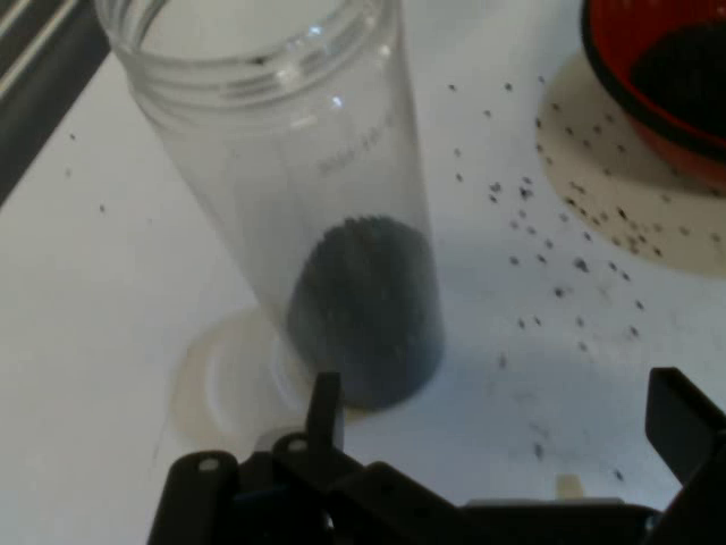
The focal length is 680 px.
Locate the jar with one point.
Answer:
(312, 181)

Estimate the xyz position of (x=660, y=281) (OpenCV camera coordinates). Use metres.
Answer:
(0.122, 0.003, 0.284)

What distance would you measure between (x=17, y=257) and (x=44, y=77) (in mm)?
261

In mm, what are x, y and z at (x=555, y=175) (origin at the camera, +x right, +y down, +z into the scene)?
(90, -45, 321)

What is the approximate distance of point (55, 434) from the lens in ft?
0.979

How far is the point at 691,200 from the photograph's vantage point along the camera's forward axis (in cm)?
30.0

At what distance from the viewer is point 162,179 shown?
36.6cm

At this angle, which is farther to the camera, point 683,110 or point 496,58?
point 496,58

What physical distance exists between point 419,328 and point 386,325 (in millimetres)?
23

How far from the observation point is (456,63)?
37.1 cm

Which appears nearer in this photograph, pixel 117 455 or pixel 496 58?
pixel 117 455

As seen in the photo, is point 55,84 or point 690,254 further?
point 55,84

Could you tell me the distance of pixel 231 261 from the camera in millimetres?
329

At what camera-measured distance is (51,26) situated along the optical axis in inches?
21.62

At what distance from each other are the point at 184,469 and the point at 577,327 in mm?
198

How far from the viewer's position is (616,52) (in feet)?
1.076

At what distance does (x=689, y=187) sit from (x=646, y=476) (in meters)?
0.131

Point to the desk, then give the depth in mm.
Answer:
(92, 341), 320 mm

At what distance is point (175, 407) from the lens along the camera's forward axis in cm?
29.5
